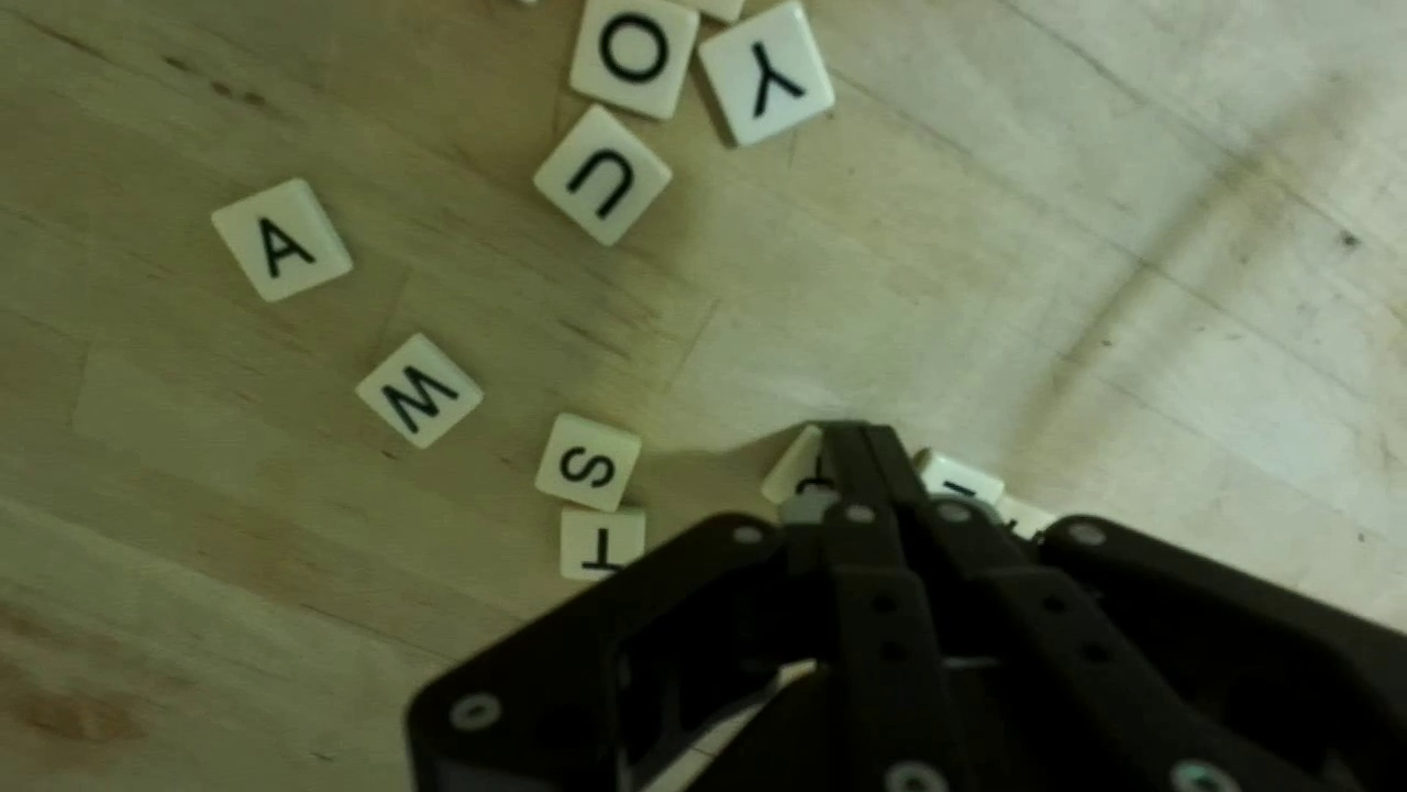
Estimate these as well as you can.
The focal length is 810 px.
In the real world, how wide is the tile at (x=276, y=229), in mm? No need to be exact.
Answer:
20 millimetres
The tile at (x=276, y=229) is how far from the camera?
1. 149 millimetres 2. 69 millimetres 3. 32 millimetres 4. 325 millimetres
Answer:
1
